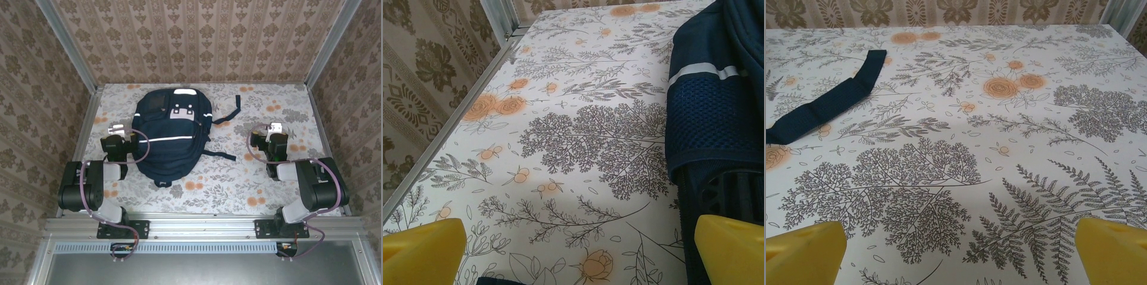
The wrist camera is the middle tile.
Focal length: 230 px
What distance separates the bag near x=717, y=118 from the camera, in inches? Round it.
Roughly 5 in
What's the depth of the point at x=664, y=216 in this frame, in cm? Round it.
Roughly 16 cm
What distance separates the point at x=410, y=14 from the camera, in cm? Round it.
Roughly 28 cm
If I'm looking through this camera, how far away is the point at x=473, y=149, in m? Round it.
Roughly 0.23 m
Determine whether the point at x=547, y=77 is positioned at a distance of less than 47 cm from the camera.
Yes
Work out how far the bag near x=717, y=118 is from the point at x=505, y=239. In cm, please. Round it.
Roughly 16 cm
